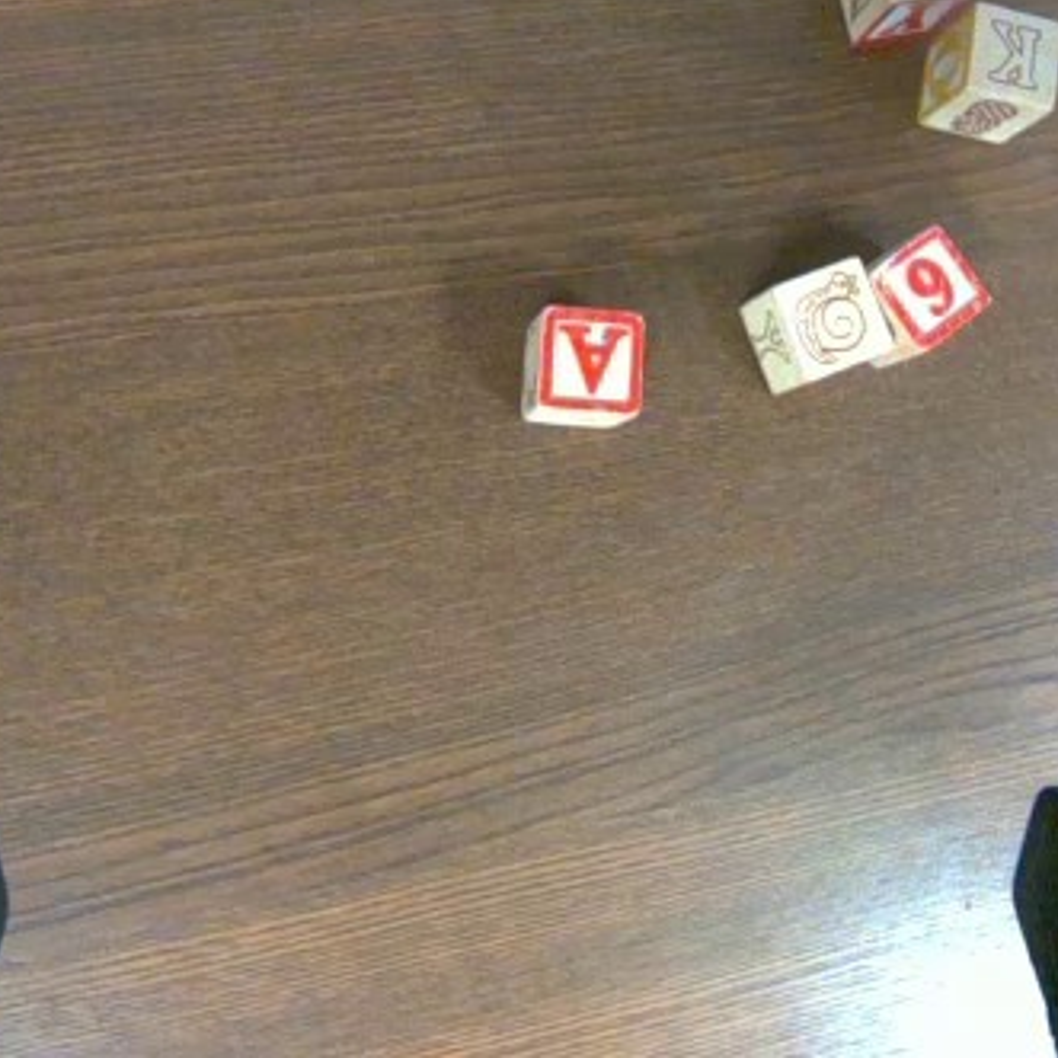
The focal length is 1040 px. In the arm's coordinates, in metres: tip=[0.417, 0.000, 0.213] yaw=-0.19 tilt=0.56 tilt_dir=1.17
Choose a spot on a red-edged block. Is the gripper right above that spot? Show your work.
Red-edged block: at (583, 369)
Where the gripper would land: (418, 665)
Error right in the image ≈ 0.044 m
Error up in the image ≈ 0.085 m
Image right, in the arm's axes = (cos(yaw), sin(yaw)) = (cos(-0.19), sin(-0.19)) = (0.982, -0.189)
Image up, in the arm's axes = (-sin(yaw), cos(yaw)) = (0.189, 0.982)
Move = error right * image right + error up * image up = 0.044 * (0.982, -0.189) + 0.085 * (0.189, 0.982) = (0.059, 0.075) m
Goal = tip + move = (0.417, 0.000) + (0.059, 0.075) = (0.476, 0.075) m
Length of the move = sqrt(0.059^2 + 0.075^2) = 0.095 m
Lined up (within 0.02 m)? 0.095 >= 0.02, so no
